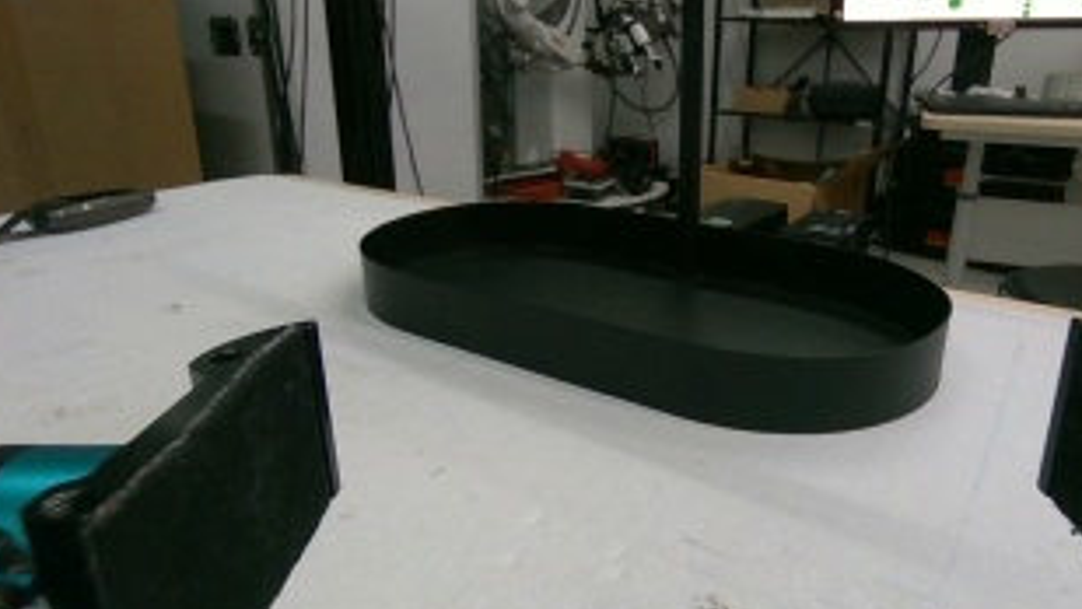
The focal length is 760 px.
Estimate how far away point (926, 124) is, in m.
1.356
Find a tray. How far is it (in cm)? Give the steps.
Pixel: (751, 330)
Edge pixels: (365, 263), (941, 365)
Size in pixels = sqrt((941 - 365)^2 + (365 - 263)^2) = 585 px
True size: about 25.4 cm
Distance = focal length * true size / size in pixels = 760 * 25.4 / 585 = 33.0 cm
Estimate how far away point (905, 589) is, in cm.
19.4
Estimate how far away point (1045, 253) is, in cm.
173.0
